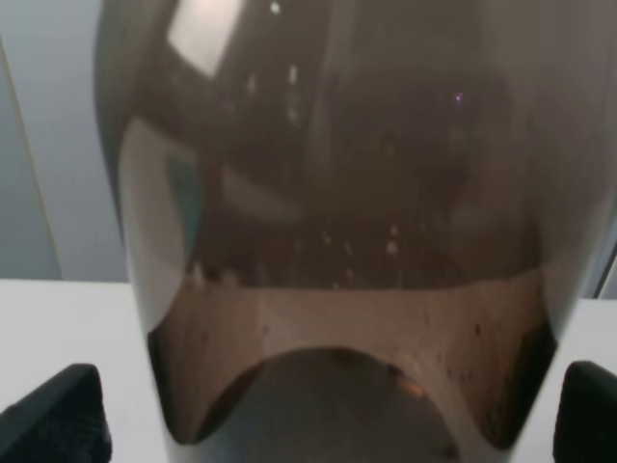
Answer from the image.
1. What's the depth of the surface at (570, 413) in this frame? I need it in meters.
Roughly 0.101 meters from the viewpoint.
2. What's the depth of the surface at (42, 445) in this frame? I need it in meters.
Roughly 0.088 meters from the viewpoint.
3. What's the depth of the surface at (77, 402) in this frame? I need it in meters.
Roughly 0.099 meters from the viewpoint.
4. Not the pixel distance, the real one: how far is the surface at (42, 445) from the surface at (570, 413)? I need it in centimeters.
Estimated: 8.5 centimeters.
